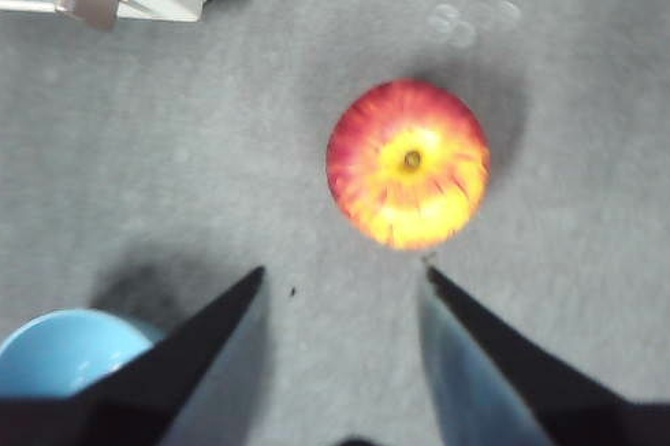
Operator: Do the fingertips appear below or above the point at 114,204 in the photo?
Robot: In the photo, the fingertips are below the point at 114,204.
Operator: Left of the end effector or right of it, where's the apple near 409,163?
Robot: For the apple near 409,163, it's right.
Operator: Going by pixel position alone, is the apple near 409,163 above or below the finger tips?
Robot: The apple near 409,163 appears above the finger tips in the image.
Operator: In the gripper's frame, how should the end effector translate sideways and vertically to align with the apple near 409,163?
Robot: Move the gripper 1.0 in to the right and 0.9 in down.
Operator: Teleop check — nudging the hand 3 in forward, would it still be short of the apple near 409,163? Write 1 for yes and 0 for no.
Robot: 1
